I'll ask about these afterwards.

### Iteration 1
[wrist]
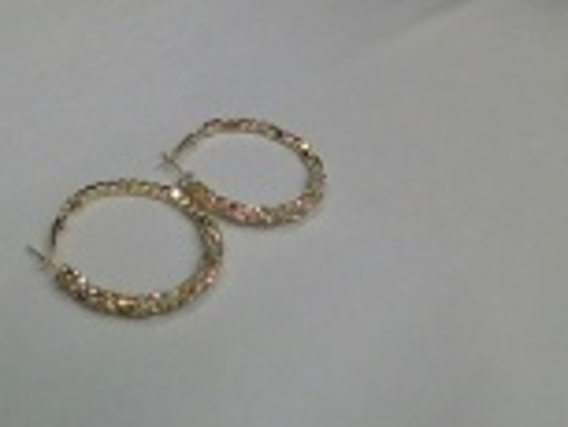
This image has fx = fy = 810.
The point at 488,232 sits 24.0 centimetres from the camera.
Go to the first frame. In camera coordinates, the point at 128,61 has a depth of 25.8 centimetres.

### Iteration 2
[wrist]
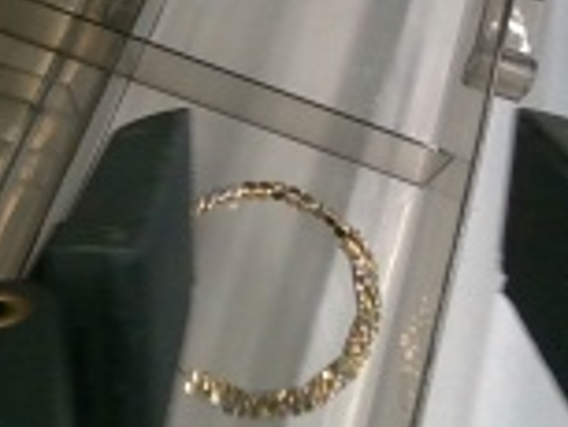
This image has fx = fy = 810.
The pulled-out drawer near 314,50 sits 20.5 centimetres from the camera.
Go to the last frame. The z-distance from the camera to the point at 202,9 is 20.5 centimetres.
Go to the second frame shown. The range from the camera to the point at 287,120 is 19.9 centimetres.
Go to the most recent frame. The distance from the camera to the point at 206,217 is 19.0 centimetres.
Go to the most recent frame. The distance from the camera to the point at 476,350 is 18.8 centimetres.
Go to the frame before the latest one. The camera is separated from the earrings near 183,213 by 21.8 centimetres.
